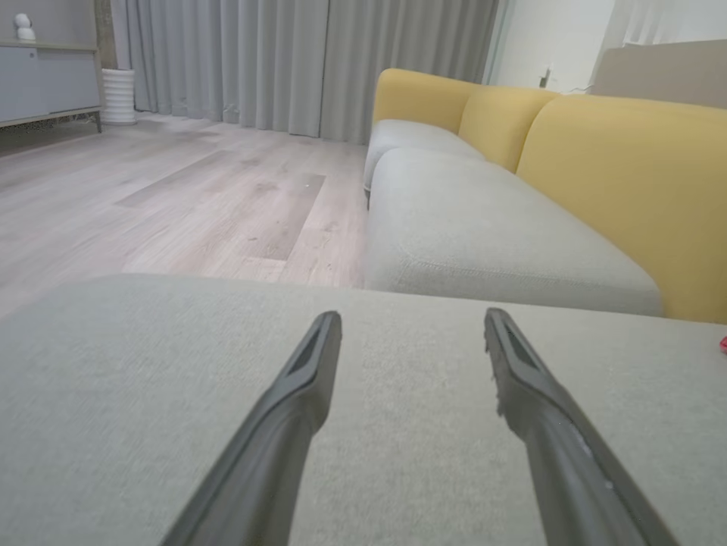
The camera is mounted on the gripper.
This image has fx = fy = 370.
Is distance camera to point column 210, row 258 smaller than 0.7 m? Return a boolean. false
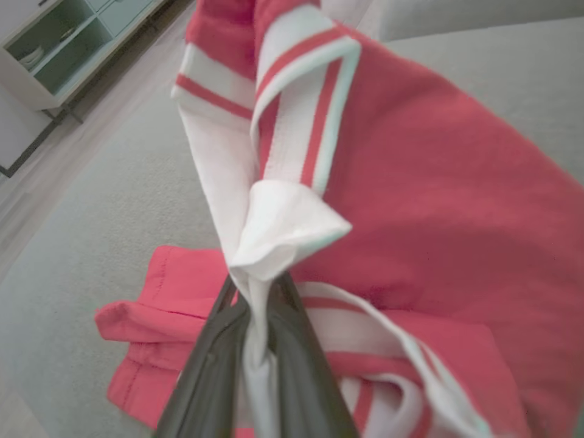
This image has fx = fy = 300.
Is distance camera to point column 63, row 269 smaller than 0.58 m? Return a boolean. true
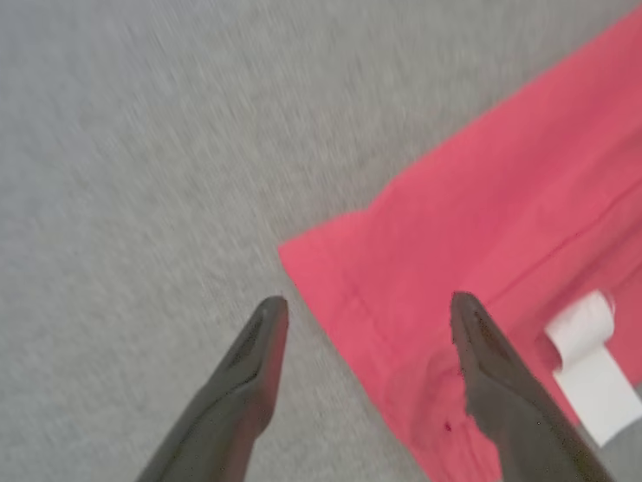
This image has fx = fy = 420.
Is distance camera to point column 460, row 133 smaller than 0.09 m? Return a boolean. false
